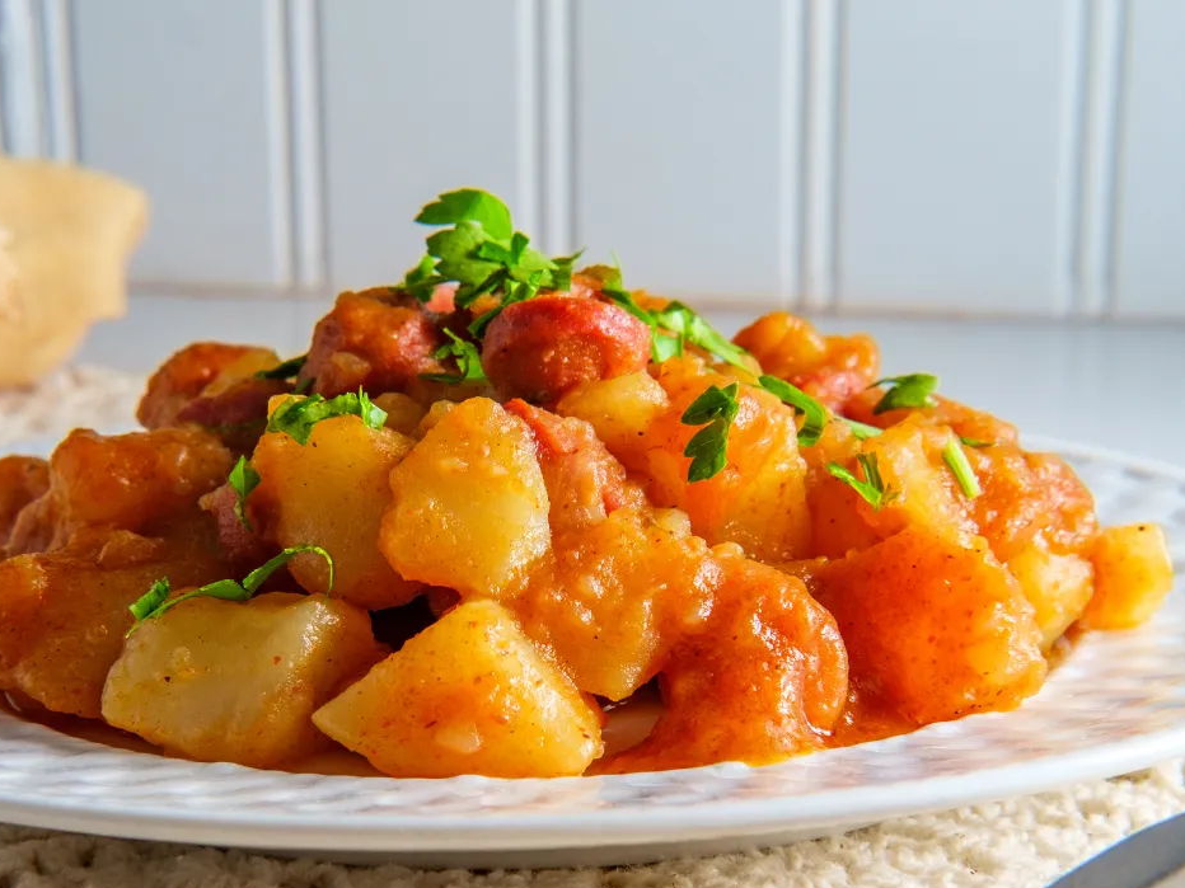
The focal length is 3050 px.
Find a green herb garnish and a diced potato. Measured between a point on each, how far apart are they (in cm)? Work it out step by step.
Green herb garnish: pixel (221, 587), depth ≈ 39.7 cm
Diced potato: pixel (469, 703), depth ≈ 37.3 cm
Difference across the image ≈ 3.5 cm
Depth difference = 39.7 - 37.3 = 2.4 cm
Straight-line distance = sqrt(difference across the image^2 + depth difference^2) = sqrt(3.5^2 + 2.4^2) = 4.2 cm
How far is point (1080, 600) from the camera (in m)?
0.431
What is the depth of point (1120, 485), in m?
0.497
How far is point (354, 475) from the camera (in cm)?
40.1
